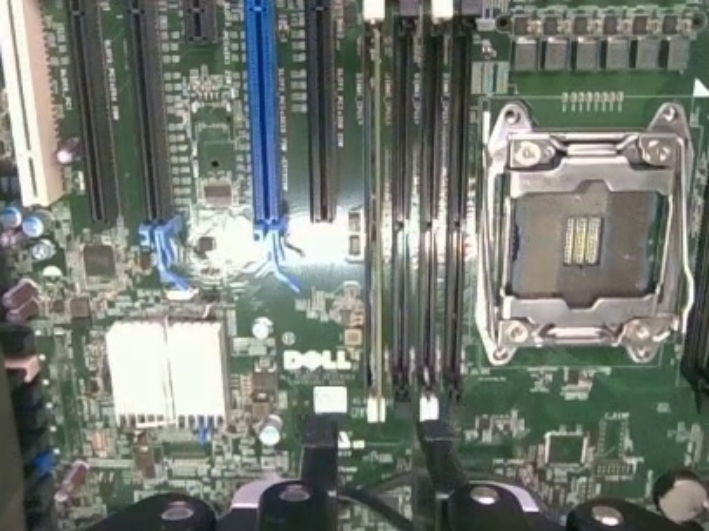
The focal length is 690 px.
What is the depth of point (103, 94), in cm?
24.4
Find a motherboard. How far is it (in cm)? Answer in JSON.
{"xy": [356, 138], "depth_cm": 24.8}
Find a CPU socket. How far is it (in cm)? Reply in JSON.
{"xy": [584, 208], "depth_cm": 25.1}
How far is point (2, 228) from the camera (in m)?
0.256
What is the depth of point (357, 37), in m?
0.238
